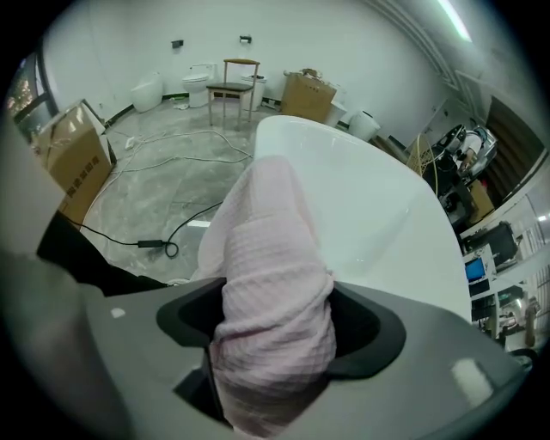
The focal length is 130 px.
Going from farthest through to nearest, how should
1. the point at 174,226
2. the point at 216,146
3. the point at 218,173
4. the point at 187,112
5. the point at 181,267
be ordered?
the point at 187,112 → the point at 216,146 → the point at 218,173 → the point at 174,226 → the point at 181,267

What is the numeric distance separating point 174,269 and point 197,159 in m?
0.781

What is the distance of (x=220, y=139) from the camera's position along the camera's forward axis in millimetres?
1025

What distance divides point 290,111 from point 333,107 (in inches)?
27.27

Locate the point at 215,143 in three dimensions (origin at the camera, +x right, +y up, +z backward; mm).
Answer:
(-542, 660, -985)

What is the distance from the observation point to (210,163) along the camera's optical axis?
85.2 cm

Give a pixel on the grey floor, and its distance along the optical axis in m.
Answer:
[163, 189], 0.654 m

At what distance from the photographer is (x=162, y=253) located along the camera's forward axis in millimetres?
492

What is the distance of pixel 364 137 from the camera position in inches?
74.83

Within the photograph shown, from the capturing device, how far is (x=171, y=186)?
0.678 metres

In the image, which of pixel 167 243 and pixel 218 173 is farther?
pixel 218 173

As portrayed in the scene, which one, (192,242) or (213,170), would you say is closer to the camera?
(192,242)

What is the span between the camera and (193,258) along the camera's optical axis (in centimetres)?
53.1

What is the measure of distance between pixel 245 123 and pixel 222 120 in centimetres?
27.3

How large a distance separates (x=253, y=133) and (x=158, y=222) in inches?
46.29

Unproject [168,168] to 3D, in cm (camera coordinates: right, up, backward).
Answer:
(-78.3, 35.4, -73.6)

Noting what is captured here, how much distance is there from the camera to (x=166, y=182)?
2.242ft

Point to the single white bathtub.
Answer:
(388, 206)

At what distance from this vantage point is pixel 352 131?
202.6cm
